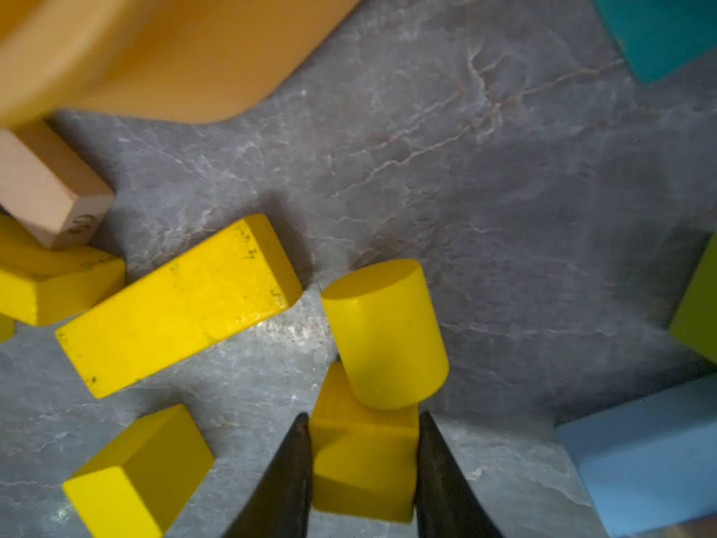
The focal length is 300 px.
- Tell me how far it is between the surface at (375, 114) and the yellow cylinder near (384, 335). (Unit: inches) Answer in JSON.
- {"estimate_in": 2.4}
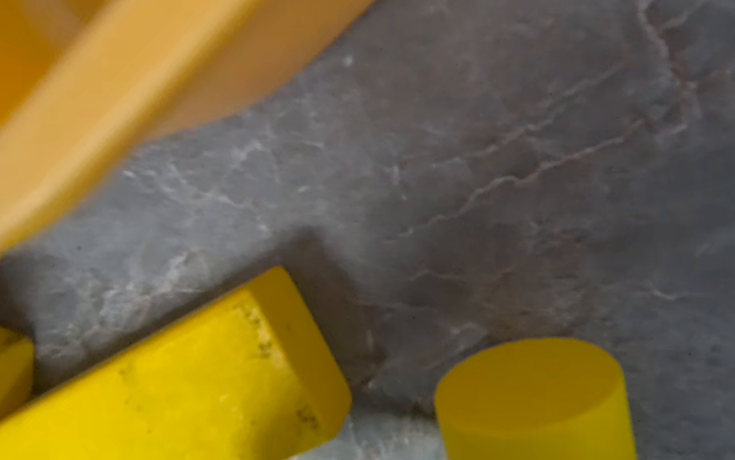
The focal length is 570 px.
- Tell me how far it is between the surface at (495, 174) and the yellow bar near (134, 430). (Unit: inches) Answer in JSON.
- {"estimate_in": 3.2}
